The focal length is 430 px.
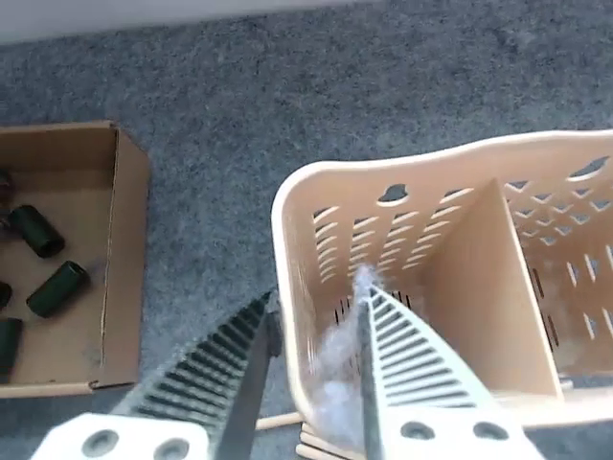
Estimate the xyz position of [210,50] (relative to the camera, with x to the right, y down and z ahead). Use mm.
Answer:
(-76, -142, 344)

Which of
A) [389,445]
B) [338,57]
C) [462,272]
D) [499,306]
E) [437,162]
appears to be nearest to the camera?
[389,445]

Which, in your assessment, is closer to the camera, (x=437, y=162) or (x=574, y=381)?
(x=437, y=162)

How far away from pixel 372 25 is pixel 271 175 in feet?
0.471

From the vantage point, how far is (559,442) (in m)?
0.243

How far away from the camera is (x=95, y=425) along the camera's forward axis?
0.246 ft

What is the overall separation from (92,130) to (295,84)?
14.5cm

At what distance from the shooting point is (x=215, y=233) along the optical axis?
0.299m

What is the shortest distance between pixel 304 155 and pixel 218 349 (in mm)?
224

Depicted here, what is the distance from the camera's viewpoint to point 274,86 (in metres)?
0.329

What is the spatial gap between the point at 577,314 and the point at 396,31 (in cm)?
23.3

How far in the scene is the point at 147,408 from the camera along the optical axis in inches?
3.24

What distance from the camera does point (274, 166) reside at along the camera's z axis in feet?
1.016

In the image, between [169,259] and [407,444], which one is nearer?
[407,444]

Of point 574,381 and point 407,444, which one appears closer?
point 407,444

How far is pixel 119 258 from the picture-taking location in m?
0.258

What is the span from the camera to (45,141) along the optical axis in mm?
280

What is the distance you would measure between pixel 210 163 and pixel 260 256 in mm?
80

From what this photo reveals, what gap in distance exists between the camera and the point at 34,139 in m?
0.278

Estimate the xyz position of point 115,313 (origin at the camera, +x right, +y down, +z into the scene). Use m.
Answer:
(-0.109, 0.048, 0.249)

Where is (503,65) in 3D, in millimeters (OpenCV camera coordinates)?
(142, -118, 314)

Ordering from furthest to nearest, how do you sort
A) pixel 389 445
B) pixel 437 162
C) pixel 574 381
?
pixel 574 381 → pixel 437 162 → pixel 389 445

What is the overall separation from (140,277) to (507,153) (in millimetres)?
233
